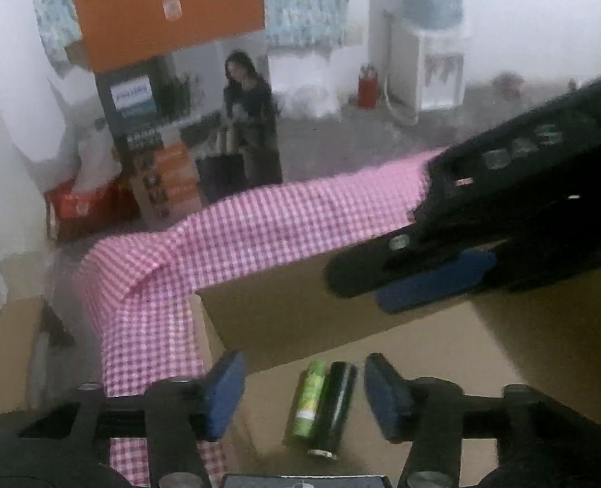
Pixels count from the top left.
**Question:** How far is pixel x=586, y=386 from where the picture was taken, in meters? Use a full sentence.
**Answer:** Pixel x=586, y=386 sits 0.260 meters from the camera.

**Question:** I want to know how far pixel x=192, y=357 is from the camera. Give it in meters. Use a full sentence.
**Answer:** Pixel x=192, y=357 is at a depth of 0.326 meters.

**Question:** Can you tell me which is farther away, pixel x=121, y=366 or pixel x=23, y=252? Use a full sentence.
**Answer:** As for pixel x=121, y=366 and pixel x=23, y=252, the farther away is pixel x=23, y=252.

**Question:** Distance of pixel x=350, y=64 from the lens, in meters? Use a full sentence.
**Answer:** The picture puts pixel x=350, y=64 at a depth of 1.730 meters.

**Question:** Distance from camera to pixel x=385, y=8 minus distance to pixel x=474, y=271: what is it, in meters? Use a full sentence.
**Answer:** Taking pixel x=474, y=271 as the reference, pixel x=385, y=8 is farther away by 1.403 meters.

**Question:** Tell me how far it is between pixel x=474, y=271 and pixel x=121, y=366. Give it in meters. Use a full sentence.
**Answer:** Between pixel x=474, y=271 and pixel x=121, y=366, the distance is 0.293 meters.

